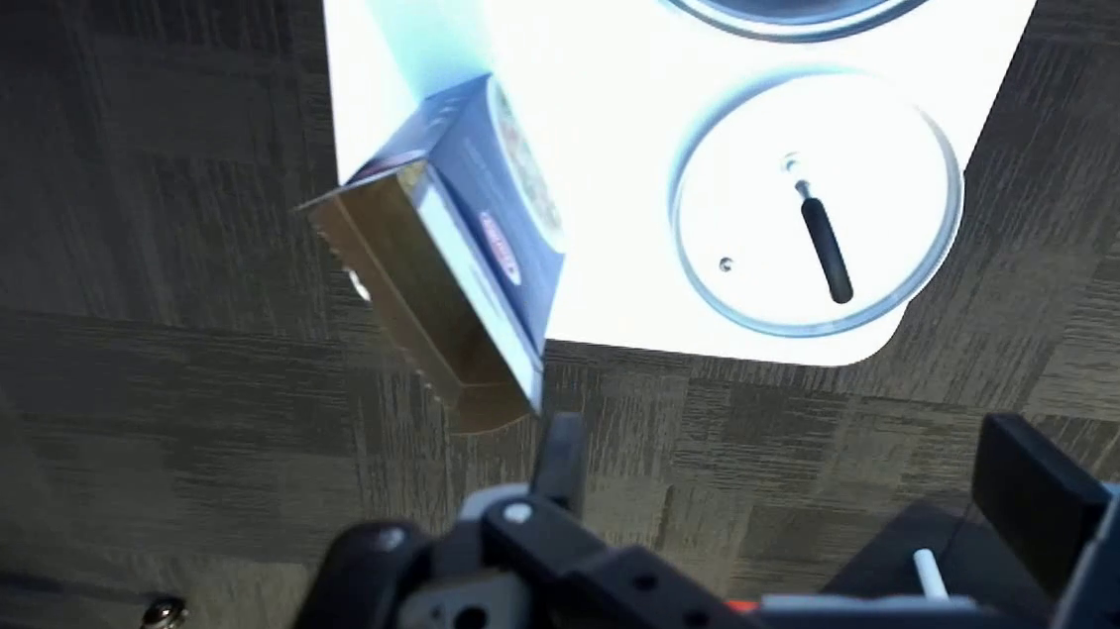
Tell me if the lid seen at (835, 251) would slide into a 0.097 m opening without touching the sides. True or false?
false
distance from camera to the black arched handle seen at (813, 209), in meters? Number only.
0.351
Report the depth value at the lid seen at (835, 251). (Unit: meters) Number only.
0.349
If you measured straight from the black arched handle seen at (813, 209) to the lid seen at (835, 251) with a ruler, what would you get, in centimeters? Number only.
2.3
